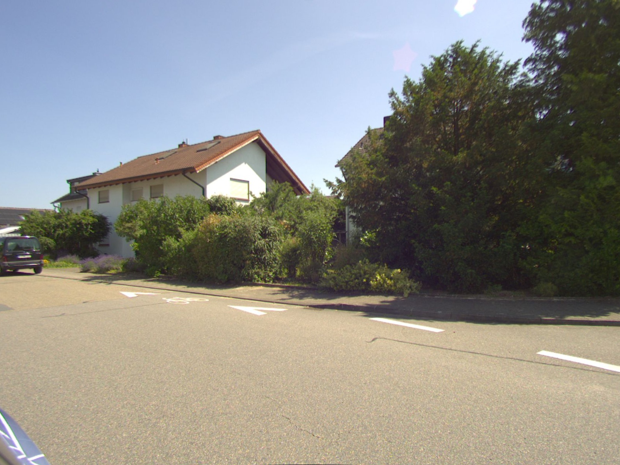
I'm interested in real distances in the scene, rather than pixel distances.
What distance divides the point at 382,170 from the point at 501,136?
126 inches

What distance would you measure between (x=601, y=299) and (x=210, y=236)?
11.3m

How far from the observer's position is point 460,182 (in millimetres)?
10164

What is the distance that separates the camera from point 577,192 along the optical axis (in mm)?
8995

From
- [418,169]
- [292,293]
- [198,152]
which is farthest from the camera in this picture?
[198,152]

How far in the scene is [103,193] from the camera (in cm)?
2804

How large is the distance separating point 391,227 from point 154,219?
9.75 m

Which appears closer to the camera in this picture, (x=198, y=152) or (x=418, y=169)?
(x=418, y=169)

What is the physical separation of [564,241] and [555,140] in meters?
2.35

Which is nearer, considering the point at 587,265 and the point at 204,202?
the point at 587,265

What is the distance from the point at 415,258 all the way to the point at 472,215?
9.20ft

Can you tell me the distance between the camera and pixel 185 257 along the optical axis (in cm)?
1425

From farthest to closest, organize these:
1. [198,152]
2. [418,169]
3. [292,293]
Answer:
1. [198,152]
2. [418,169]
3. [292,293]

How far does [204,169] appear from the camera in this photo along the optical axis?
71.4ft

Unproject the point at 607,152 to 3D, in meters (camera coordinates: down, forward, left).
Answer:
(-1.76, 8.70, -6.70)

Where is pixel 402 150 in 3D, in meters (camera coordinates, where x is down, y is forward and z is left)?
(-2.59, 12.53, -2.98)

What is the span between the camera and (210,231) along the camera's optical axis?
13.8 meters

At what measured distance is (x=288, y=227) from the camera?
23.0m

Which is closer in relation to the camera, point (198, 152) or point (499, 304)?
point (499, 304)

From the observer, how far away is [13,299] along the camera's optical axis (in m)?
10.4

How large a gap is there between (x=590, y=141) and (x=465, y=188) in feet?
9.84

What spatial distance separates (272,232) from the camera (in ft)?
44.2

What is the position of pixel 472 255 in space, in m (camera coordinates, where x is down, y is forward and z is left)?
(0.56, 9.66, -4.08)
